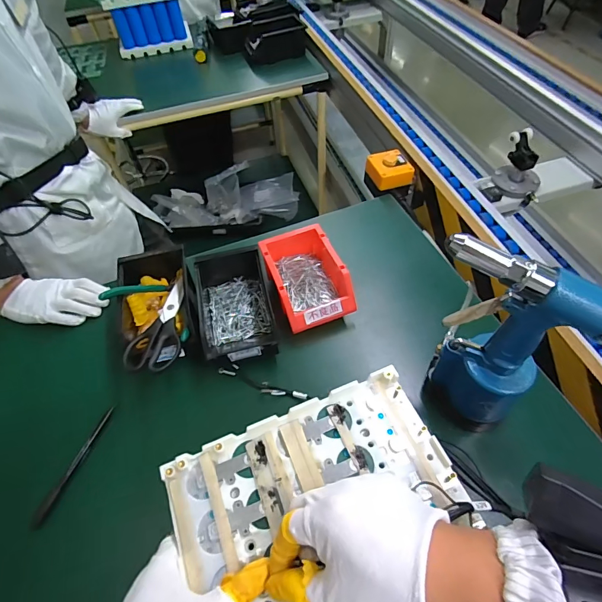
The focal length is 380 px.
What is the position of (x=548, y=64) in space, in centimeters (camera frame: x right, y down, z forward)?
(83.3, -79.7, 129.5)

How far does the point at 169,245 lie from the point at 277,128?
1396 millimetres

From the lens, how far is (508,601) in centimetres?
21.3

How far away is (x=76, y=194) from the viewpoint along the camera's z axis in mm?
783

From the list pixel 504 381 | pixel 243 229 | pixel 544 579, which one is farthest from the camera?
pixel 243 229

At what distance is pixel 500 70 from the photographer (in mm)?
1335

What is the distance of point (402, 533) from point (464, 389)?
25.7 centimetres

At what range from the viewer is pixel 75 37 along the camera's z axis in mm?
1908

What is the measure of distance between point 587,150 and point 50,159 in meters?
1.303

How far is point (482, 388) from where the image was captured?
1.419ft

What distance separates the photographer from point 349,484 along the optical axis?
0.276m

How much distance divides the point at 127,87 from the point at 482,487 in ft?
5.516

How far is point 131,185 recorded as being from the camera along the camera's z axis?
228.2cm

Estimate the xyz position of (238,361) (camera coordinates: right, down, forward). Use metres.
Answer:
(-0.094, 0.090, 0.577)

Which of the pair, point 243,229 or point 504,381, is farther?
point 243,229

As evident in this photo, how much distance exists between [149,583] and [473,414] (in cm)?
38.0

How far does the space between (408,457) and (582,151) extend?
44.49 inches

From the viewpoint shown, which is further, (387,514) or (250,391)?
(250,391)

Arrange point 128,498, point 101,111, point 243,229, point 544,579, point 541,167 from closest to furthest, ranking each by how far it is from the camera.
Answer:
point 544,579
point 128,498
point 101,111
point 541,167
point 243,229

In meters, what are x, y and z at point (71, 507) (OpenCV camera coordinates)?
(-0.283, 0.254, 0.474)

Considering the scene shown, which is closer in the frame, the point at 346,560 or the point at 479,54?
the point at 346,560

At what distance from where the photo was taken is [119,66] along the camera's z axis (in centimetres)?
141.4

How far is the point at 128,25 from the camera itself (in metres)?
1.371
